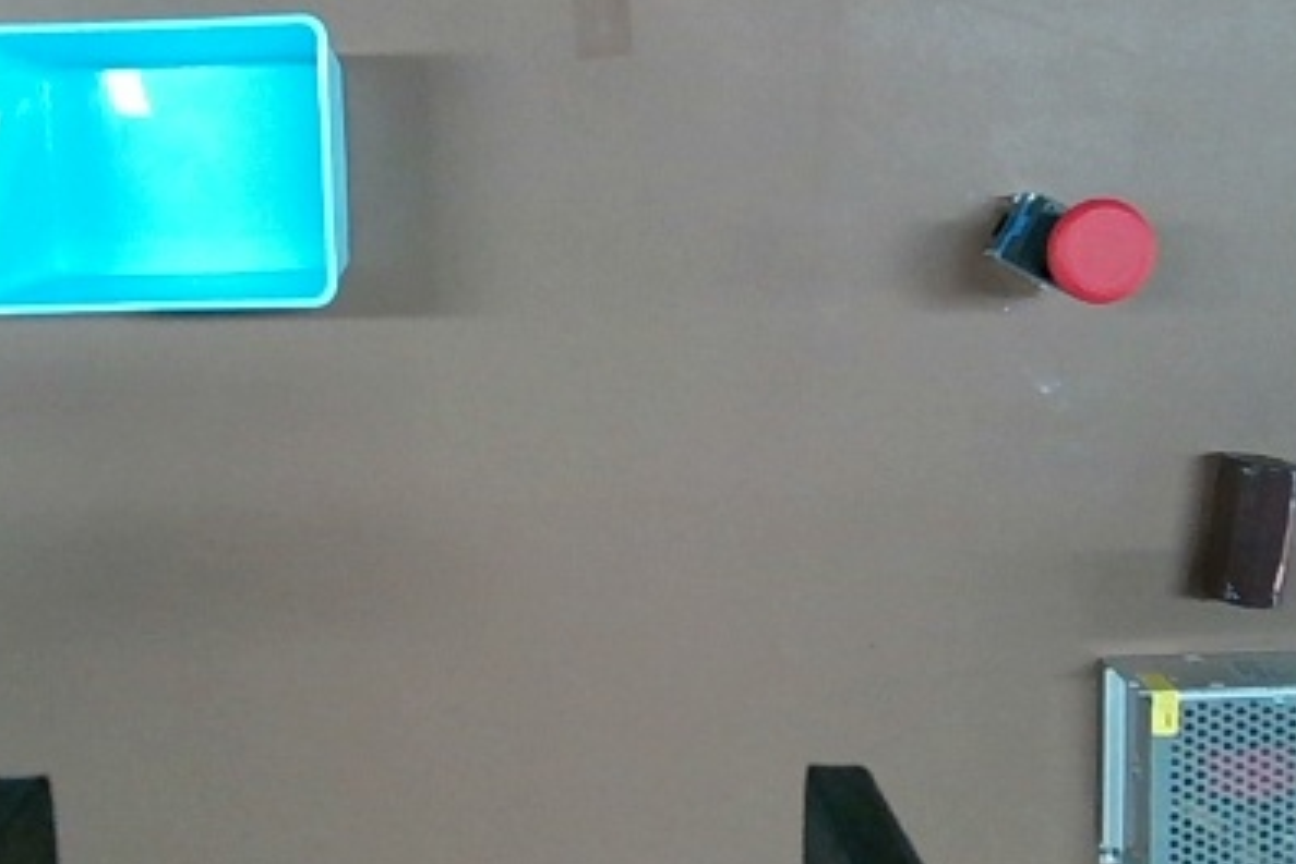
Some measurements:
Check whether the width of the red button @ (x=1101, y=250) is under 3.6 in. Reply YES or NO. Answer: YES
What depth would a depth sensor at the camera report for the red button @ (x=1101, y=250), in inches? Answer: 18.1 in
